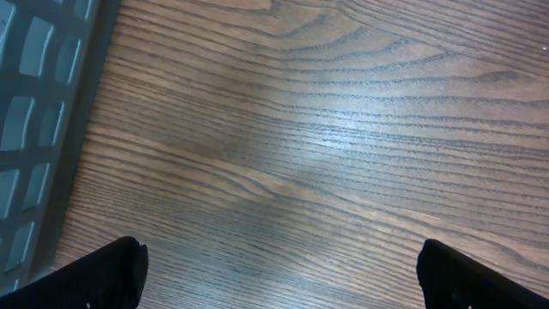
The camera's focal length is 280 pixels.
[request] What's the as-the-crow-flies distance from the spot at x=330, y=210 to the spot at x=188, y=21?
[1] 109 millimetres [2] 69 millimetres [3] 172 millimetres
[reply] 3
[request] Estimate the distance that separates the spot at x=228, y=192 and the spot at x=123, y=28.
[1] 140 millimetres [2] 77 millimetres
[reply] 1
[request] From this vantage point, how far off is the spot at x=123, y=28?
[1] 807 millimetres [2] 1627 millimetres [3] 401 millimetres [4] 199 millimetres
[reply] 4
